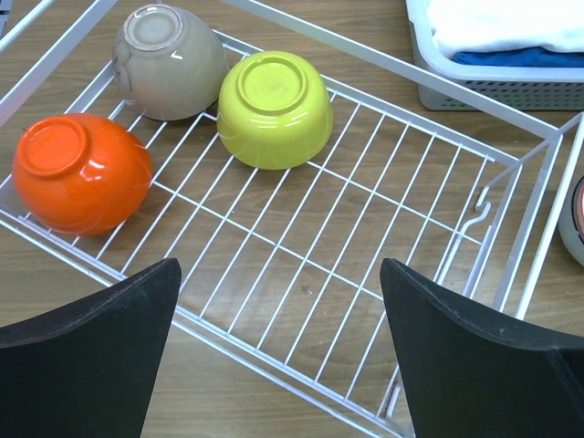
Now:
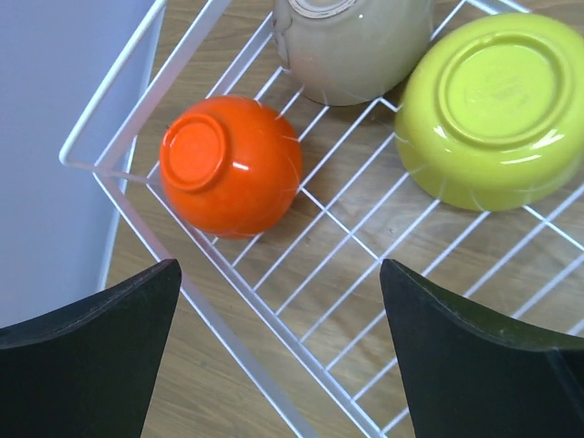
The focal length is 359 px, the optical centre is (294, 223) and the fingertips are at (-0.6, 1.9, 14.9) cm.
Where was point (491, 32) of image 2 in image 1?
[259, 57]
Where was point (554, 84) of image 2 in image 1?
[298, 78]
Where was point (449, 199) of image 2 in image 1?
[263, 164]
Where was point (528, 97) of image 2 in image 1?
[288, 86]
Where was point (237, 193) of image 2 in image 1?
[97, 180]
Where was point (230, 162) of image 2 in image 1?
[89, 155]
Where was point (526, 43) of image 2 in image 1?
[278, 61]
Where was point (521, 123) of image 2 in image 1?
[289, 98]
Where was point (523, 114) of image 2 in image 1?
[289, 94]
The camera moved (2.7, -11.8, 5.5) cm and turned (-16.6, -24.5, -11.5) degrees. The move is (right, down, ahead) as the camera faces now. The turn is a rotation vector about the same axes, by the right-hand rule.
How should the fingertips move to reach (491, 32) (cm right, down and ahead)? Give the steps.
Same point in image 1: (259, 57)
Lens distortion: small
Without the rotation = (259, 57) rotated by (16.6, 24.5, 11.5) degrees = (487, -104)
Parallax in y = -104 - 32 = -136 px
Pixels from centre = -104 - 223 = -327 px
Depth = (focal length · move down - pixels from centre · move ahead) / parallax = (359 · (-11.8) - (-327) · 5.5) / (-136) = (-4236.2 - (-1798.5)) / (-136) = -2437.7 / (-136) = 17.9 cm
Right of the camera ≈ 10.0 cm
Down from the camera ≈ -9.7 cm
Offset = (right, down, depth) - fingertips = (10.0, -9.7, 17.9) - (-0.6, 1.9, 14.9) = (10.6, -11.6, 3.0) cm
Between the fingers? no
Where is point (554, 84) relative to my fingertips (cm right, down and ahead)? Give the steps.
Same point in image 1: (298, 78)
Lens distortion: small
Without the rotation = (298, 78) rotated by (16.6, 24.5, 11.5) degrees = (536, -74)
Parallax in y = -74 - 84 = -158 px
Pixels from centre = -74 - 223 = -297 px
Depth = (focal length · move down - pixels from centre · move ahead) / parallax = (359 · (-11.8) - (-297) · 5.5) / (-158) = (-4236.2 - (-1633.5)) / (-158) = -2602.7 / (-158) = 16.5 cm
Right of the camera ≈ 12.1 cm
Down from the camera ≈ -6.5 cm
Offset = (right, down, depth) - fingertips = (12.1, -6.5, 16.5) - (-0.6, 1.9, 14.9) = (12.7, -8.4, 1.6) cm
Between the fingers? no
